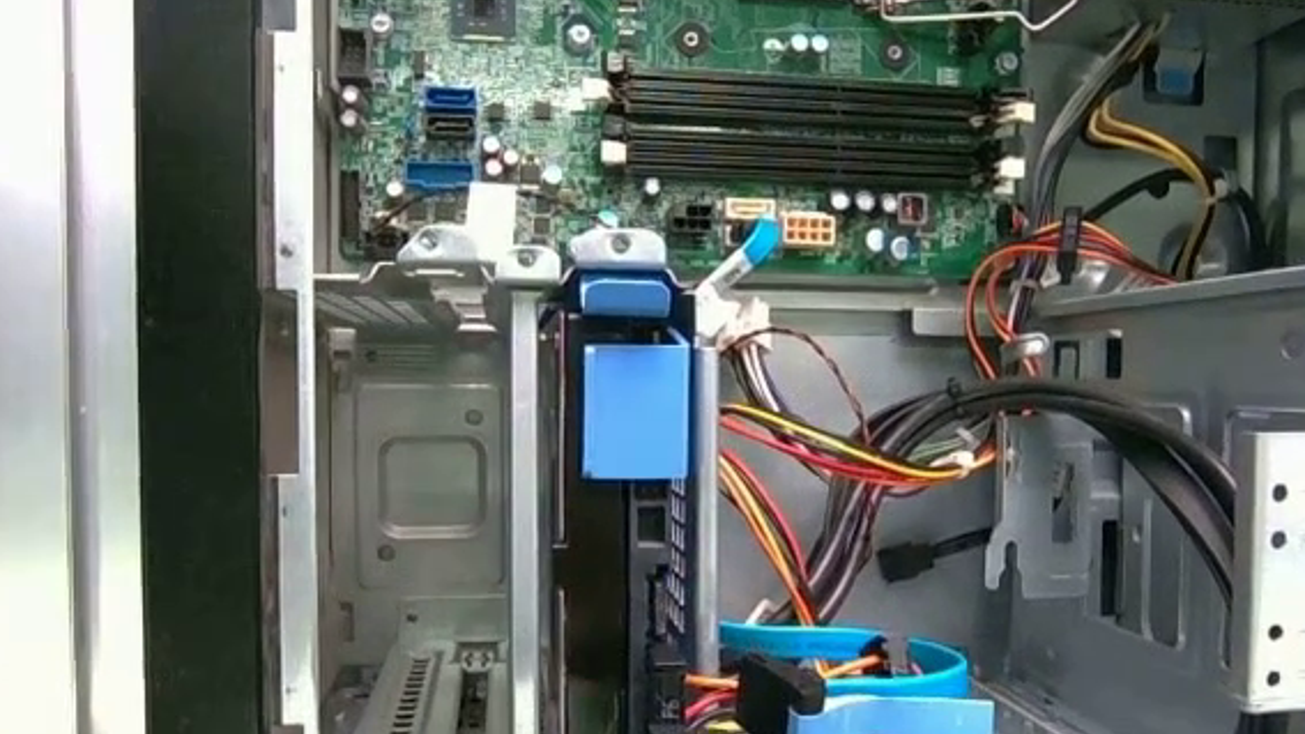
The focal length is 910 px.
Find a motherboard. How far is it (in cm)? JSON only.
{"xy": [631, 35], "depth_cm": 31.7}
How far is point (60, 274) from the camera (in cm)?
31.0
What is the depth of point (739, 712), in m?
0.17
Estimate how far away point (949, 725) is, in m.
0.16
